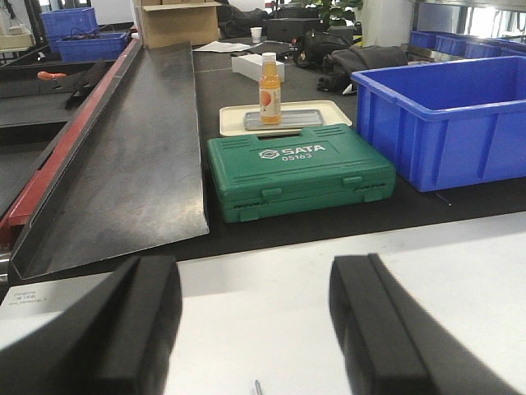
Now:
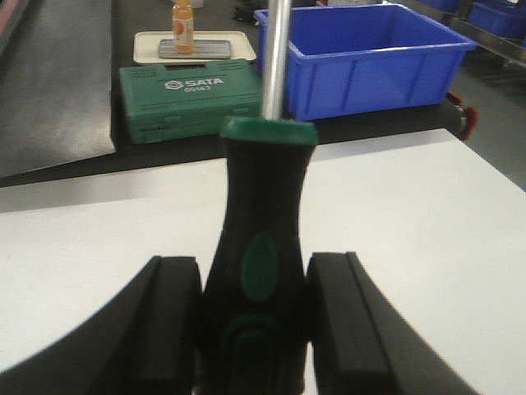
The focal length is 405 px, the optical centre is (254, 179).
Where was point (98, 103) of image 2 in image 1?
[186, 177]
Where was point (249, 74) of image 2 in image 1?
[354, 139]
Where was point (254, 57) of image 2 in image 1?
[350, 123]
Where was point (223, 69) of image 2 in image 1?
[321, 135]
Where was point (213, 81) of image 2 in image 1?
[313, 148]
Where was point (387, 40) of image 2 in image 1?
[509, 96]
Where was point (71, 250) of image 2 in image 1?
hidden
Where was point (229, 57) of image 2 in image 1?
[321, 125]
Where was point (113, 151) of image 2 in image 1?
[207, 231]
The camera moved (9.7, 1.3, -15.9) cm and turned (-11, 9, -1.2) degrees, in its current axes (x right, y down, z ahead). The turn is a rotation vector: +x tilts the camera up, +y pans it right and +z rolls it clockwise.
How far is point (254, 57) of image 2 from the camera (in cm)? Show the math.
Same point in image 1: (350, 123)
Lens distortion: small
Corrected for the turn = (350, 123) rotated by (11, -9, 1.2) degrees = (289, 44)
Shift in x = 289 − 254 = 35 px
Pixels from centre = 289 − 254 = 35 px
Depth = (focal length × move right − pixels from centre × move ahead) ÷ shift = (405 × 9.7 − 35 × (-15.9)) ÷ 35 = (3928.5 − (-556.5)) ÷ 35 = 4485 ÷ 35 = 128.1 cm
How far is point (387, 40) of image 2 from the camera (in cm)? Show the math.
Same point in image 1: (509, 96)
Lens distortion: small
Corrected for the turn = (509, 96) rotated by (11, -9, 1.2) degrees = (441, 26)
Shift in x = 441 − 387 = 54 px
Pixels from centre = 441 − 254 = 187 px
Depth = (focal length × move right − pixels from centre × move ahead) ÷ shift = (405 × 9.7 − 187 × (-15.9)) ÷ 54 = (3928.5 − (-2973.3)) ÷ 54 = 6901.8 ÷ 54 = 127.8 cm
